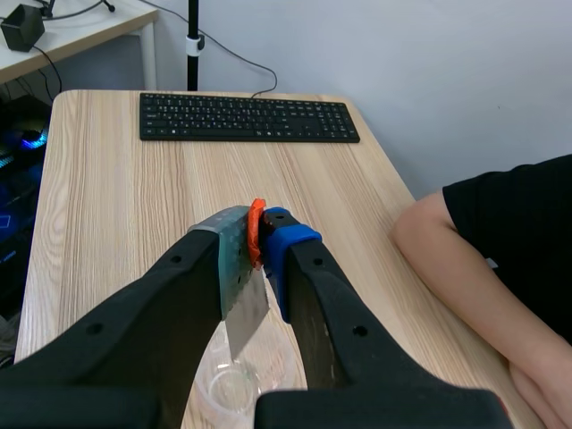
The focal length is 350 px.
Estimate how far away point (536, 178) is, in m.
0.43
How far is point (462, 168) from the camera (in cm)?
77.5
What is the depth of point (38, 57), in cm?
67.5
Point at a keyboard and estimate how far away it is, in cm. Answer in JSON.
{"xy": [170, 116], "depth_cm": 61.1}
